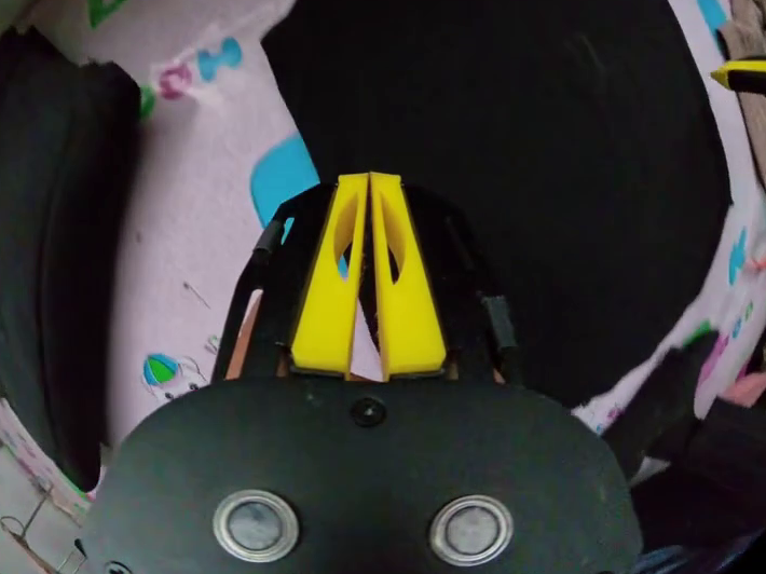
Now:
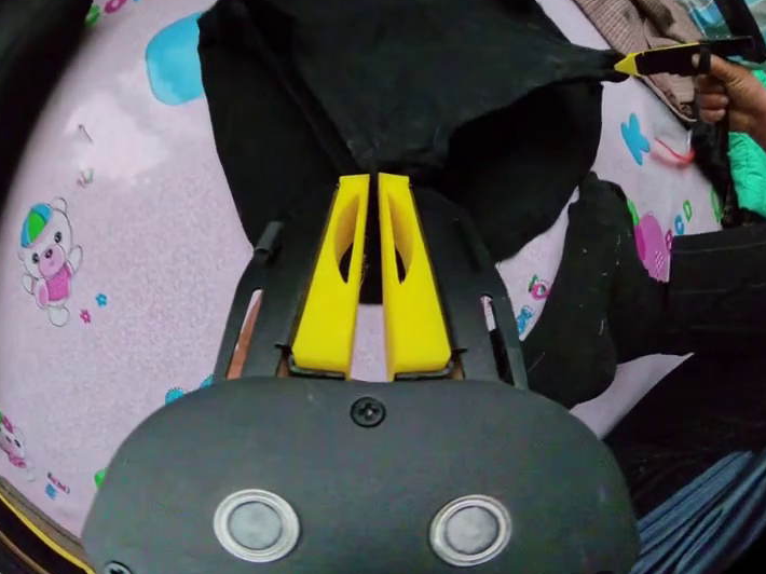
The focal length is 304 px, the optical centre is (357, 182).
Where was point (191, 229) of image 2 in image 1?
hidden
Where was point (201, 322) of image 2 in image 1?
hidden
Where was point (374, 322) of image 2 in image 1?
hidden
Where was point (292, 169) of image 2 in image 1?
hidden
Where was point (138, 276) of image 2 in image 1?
hidden
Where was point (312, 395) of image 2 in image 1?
on the gripper
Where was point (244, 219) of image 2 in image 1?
hidden
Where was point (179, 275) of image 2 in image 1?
hidden
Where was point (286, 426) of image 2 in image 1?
on the gripper
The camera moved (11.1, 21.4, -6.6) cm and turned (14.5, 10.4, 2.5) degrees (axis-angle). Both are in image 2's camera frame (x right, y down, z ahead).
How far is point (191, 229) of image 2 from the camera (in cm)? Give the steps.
In image 1: hidden, so can't triangulate
Estimated depth ≈ 24.6 cm
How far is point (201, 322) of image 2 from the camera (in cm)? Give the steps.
In image 1: hidden, so can't triangulate
Estimated depth ≈ 22.9 cm
